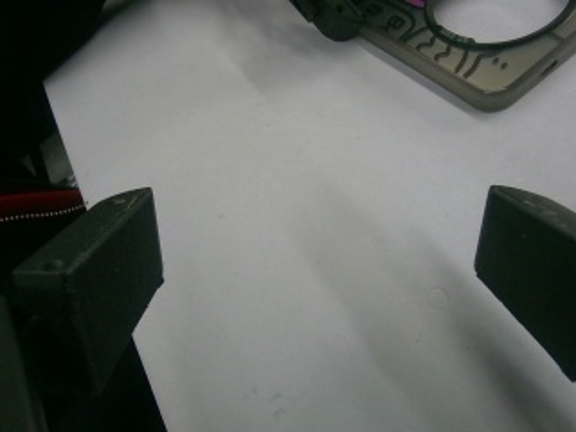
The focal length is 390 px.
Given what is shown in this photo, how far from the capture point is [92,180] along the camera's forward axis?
0.716 ft

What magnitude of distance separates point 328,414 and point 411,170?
0.297 feet

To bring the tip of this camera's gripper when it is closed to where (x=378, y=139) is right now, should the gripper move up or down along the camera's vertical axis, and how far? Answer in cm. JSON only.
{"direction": "up", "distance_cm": 3.8}

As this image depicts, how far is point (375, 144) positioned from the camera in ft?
0.522

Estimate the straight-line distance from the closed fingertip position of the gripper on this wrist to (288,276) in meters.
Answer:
0.040

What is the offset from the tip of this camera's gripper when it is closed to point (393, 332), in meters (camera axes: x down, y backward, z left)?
(0.031, -0.012, -0.024)

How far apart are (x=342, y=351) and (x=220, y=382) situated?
0.045m

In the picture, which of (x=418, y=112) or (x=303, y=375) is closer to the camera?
(x=303, y=375)

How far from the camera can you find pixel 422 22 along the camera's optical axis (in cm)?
16.3

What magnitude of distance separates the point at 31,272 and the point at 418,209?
117 millimetres

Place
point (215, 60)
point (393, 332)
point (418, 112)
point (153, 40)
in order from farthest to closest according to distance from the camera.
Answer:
point (153, 40), point (215, 60), point (418, 112), point (393, 332)

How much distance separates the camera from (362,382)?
12.1cm

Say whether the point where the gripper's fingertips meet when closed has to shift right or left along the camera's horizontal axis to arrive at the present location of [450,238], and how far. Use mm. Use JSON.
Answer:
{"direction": "right", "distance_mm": 45}

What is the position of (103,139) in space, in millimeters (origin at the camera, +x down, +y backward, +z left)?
(-45, -232, 109)

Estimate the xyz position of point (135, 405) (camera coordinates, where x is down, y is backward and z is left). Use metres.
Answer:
(0.071, -0.146, 0.057)

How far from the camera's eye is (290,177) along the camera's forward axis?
168 mm

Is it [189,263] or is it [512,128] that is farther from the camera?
[189,263]

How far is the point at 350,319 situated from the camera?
13.2cm

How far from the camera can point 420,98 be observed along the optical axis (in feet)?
0.530

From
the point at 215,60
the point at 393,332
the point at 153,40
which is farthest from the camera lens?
the point at 153,40

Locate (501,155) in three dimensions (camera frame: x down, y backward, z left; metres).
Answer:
(-0.021, -0.137, -0.075)

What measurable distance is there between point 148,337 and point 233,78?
138 millimetres

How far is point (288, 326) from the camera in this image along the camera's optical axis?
0.138 meters

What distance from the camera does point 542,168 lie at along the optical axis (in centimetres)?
13.0

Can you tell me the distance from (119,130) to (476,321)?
20.9 cm

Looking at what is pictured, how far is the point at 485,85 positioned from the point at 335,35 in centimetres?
8.0
